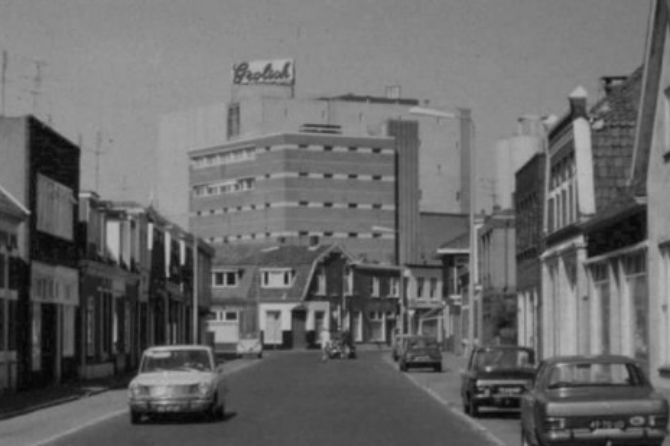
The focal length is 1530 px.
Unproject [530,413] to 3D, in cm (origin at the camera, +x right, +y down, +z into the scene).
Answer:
(277, 270, 2183)

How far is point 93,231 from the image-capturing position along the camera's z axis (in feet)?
200

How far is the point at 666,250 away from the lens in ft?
106

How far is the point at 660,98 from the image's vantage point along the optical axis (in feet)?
105

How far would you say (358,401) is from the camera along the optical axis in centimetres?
4050

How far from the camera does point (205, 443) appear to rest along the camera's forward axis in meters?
25.5

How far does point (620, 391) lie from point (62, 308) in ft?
116

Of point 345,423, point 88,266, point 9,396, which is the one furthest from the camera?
point 88,266

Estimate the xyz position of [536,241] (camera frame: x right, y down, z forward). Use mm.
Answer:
(7056, 658, 53976)

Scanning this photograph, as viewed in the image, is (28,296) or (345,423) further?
(28,296)

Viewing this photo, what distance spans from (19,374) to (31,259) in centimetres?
399

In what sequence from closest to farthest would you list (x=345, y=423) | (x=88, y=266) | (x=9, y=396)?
(x=345, y=423)
(x=9, y=396)
(x=88, y=266)

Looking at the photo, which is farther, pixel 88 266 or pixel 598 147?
pixel 88 266

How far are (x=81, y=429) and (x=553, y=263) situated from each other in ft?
75.7

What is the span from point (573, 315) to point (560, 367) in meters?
24.2

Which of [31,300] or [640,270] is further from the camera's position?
[31,300]

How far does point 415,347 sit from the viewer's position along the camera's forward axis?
70.2 metres

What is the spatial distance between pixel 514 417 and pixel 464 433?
5.82 m

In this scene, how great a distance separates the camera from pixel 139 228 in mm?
73487

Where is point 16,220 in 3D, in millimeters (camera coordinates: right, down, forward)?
(-9627, -87, 46059)

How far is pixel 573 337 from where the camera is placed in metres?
45.3

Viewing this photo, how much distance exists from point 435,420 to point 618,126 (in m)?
15.2

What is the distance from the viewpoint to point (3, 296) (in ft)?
146
